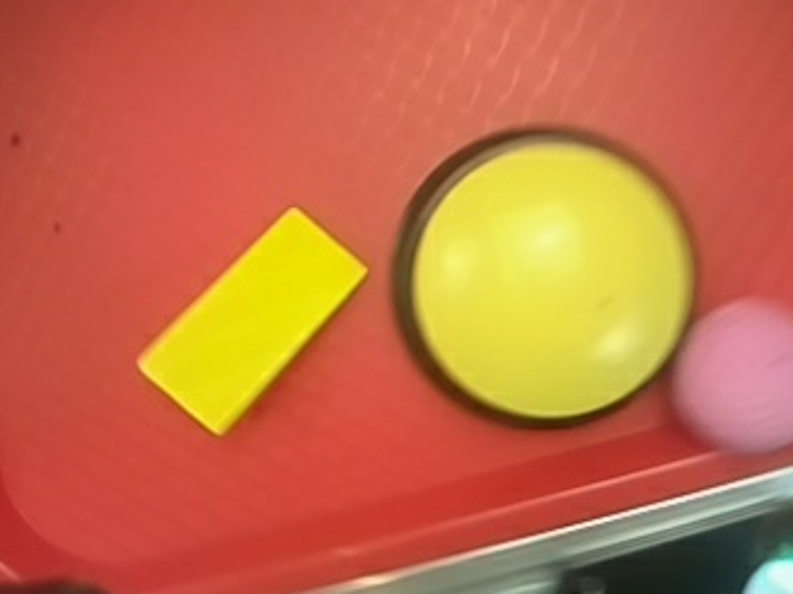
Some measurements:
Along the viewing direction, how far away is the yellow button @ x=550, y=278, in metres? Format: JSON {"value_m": 0.204}
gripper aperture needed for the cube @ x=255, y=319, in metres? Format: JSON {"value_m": 0.031}
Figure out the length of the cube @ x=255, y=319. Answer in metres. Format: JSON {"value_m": 0.064}
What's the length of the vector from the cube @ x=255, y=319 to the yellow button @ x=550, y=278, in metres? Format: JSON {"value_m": 0.084}
